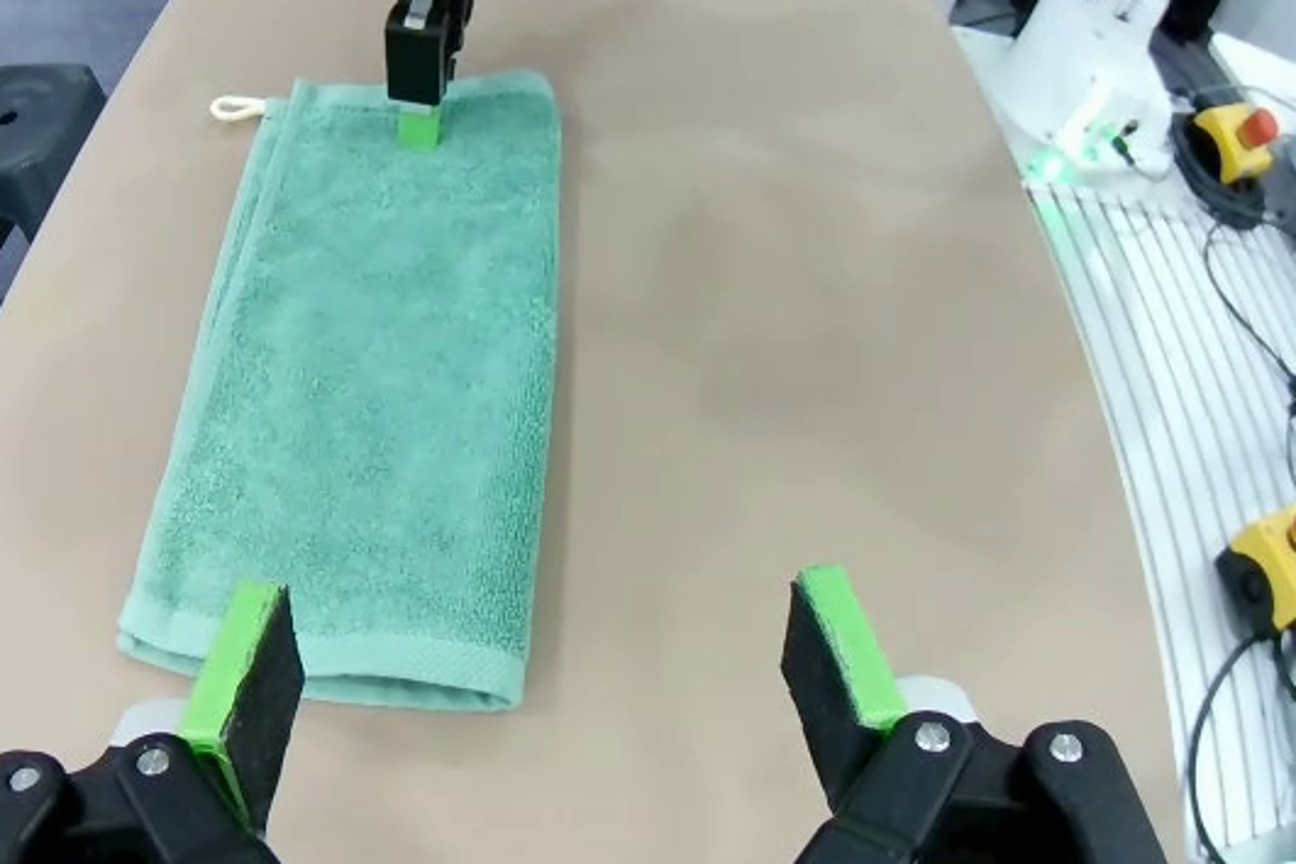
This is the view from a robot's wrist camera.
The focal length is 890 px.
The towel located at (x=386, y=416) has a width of 17.3 cm.
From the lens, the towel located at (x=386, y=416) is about 39.1 cm away.
